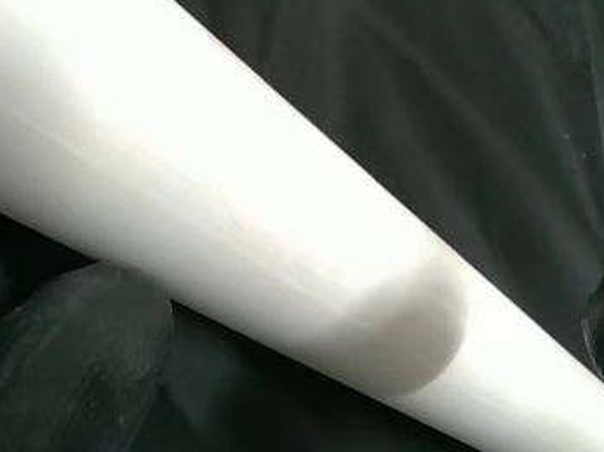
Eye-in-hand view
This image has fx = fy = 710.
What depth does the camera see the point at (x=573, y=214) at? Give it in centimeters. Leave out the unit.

21.2

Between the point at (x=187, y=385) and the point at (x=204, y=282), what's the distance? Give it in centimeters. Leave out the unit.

2.6

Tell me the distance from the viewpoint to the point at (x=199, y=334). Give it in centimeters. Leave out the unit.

12.3

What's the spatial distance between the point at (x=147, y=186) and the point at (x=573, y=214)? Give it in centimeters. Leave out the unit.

15.8

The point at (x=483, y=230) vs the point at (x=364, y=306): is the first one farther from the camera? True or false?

true

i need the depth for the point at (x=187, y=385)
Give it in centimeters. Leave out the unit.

12.0

